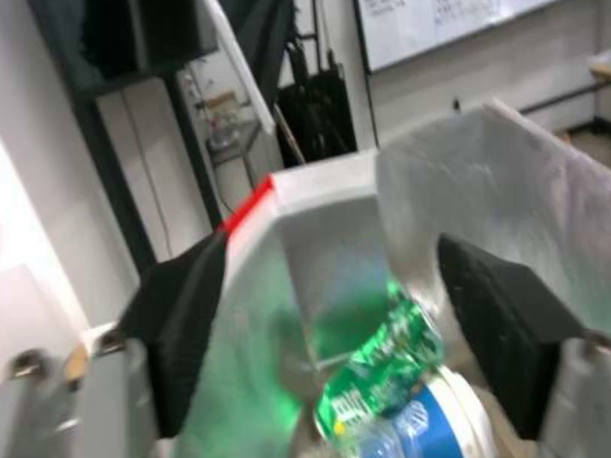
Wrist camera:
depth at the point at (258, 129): 2105 millimeters
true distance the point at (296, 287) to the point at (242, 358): 91 millimeters
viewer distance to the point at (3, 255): 736 millimeters
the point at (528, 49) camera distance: 2714 millimeters
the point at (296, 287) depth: 367 millimeters
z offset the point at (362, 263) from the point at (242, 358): 72 millimeters
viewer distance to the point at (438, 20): 2307 millimeters
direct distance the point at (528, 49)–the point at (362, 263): 3008 millimeters
